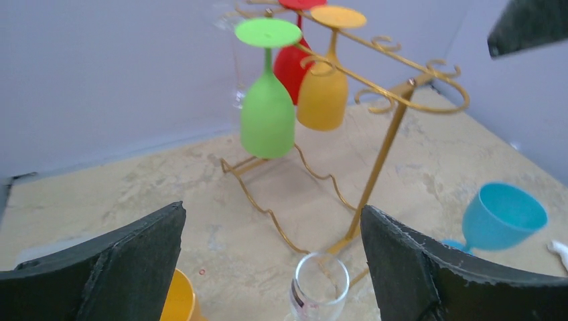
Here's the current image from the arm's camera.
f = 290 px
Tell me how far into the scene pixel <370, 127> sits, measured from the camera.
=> 75.6 centimeters
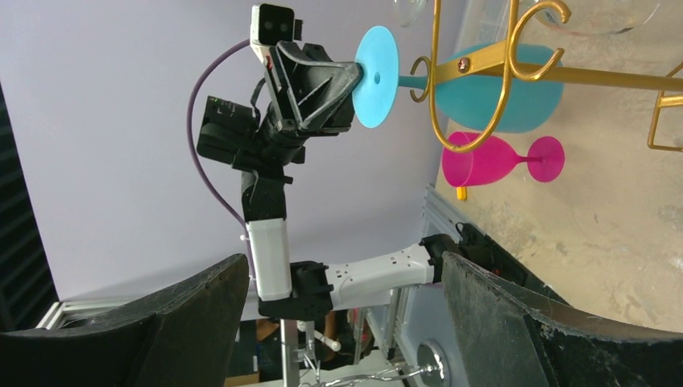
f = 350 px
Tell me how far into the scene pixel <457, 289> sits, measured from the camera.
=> 12.7 centimeters
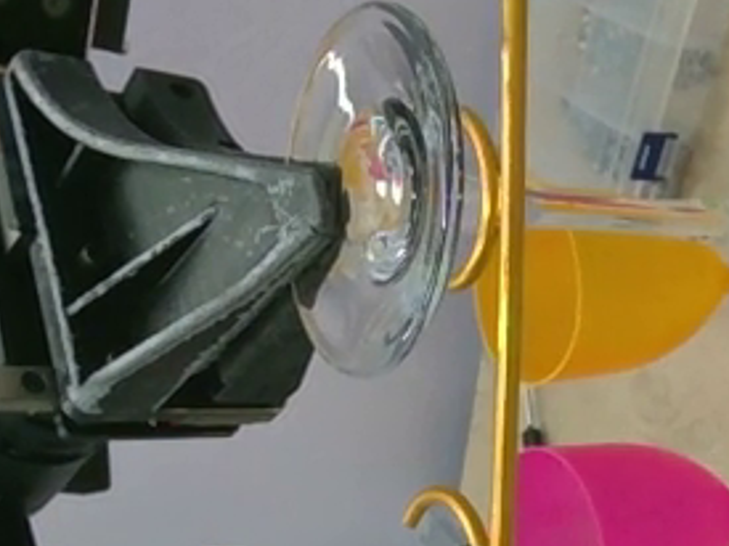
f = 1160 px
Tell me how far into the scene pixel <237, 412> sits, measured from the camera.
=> 28.9 centimeters
